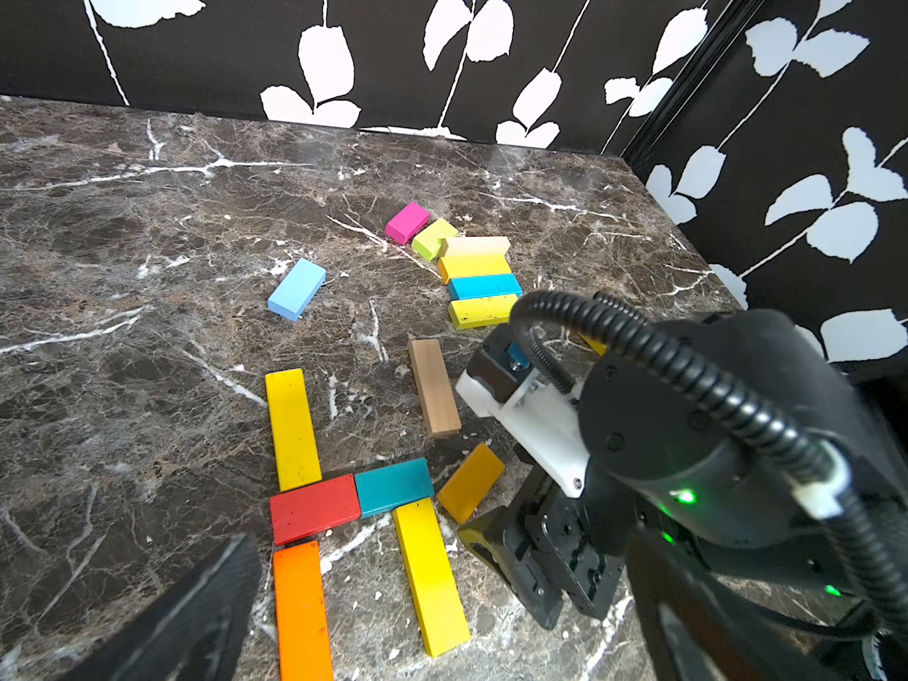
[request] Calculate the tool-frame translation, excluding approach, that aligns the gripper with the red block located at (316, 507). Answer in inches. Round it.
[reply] Left 3 in / down 6 in.
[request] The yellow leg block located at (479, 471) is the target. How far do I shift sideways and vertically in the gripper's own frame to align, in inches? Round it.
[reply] Right 1 in / down 6 in.
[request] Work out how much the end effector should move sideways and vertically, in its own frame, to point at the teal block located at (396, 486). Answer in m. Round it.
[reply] Left 0.03 m / down 0.15 m.
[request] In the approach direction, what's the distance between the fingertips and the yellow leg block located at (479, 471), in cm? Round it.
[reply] 18 cm.
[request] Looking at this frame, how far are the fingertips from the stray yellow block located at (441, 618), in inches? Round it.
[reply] 9 in.
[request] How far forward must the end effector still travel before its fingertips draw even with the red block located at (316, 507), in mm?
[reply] 131 mm.
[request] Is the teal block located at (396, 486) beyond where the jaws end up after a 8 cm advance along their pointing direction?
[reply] Yes.
